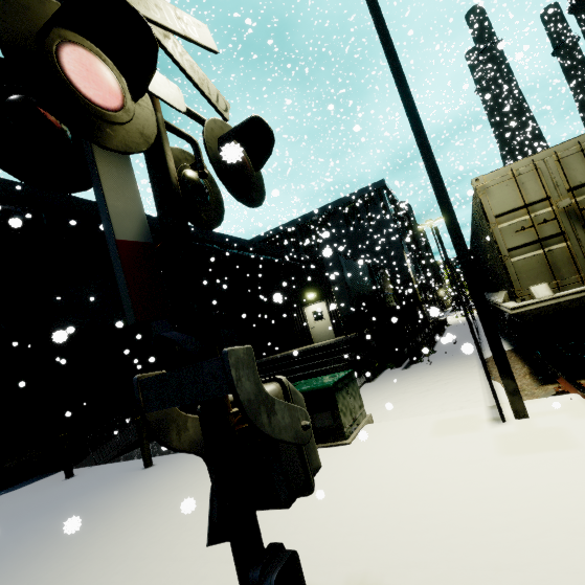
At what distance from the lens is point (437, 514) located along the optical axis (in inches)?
123

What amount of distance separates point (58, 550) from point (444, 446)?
221 inches

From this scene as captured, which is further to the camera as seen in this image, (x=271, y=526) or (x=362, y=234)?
(x=362, y=234)

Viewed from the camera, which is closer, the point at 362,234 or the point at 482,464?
the point at 482,464

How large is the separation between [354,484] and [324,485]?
430 millimetres

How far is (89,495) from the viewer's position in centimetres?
733

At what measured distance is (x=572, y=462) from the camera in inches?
129

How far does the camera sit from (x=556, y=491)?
293cm

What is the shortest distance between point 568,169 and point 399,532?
6.77 metres

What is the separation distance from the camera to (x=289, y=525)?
371 centimetres

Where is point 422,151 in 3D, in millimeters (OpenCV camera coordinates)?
(2107, -2290, 5285)

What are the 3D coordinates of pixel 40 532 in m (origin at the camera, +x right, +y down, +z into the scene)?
(-4.25, 4.05, 5.93)

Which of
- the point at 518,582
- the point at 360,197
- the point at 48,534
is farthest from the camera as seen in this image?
the point at 360,197

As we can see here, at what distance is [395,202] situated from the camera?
40.5 m

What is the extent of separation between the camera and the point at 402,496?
3.62 meters

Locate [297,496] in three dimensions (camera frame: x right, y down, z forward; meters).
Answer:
(0.04, 1.24, 2.07)

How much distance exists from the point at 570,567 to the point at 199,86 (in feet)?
14.7

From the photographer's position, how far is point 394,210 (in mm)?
42549

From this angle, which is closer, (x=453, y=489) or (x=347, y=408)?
(x=453, y=489)

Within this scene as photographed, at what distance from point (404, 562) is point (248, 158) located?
11.7 ft

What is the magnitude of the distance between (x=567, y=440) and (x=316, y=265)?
18037 mm

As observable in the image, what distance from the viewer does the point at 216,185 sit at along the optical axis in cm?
328

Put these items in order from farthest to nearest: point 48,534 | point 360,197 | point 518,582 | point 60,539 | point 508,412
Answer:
point 360,197 → point 48,534 → point 60,539 → point 508,412 → point 518,582
